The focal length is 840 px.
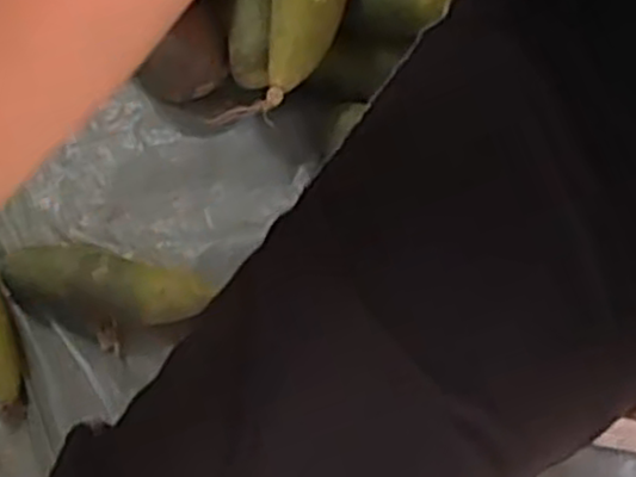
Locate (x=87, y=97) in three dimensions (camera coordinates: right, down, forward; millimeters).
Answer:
(-74, -46, 262)

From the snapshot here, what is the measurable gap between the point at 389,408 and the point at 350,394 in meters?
0.01

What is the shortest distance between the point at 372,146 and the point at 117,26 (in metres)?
0.16

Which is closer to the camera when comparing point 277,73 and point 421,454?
point 421,454

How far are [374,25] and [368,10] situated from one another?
0.02m

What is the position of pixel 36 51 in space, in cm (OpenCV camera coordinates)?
(-8.3, -5.5, 23.7)

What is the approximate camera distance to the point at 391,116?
0.40 m

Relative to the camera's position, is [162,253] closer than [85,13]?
No

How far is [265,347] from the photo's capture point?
323 mm

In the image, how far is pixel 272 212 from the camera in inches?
28.04

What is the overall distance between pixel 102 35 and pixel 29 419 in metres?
0.45

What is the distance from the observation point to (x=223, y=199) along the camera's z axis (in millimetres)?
709

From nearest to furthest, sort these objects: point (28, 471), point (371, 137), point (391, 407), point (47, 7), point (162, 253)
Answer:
1. point (47, 7)
2. point (391, 407)
3. point (371, 137)
4. point (28, 471)
5. point (162, 253)

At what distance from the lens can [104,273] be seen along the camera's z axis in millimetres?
630

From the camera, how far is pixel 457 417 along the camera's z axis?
305 mm

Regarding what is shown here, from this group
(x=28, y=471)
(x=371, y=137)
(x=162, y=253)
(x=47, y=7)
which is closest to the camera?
(x=47, y=7)

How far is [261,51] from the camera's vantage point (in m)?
0.66

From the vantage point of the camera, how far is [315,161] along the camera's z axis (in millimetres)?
727

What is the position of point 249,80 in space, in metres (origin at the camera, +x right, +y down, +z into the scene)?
(-0.056, -0.131, 0.681)

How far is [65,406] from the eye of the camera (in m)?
0.64

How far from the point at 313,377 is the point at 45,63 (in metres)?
0.14

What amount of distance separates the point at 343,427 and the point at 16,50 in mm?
160

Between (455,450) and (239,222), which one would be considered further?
(239,222)
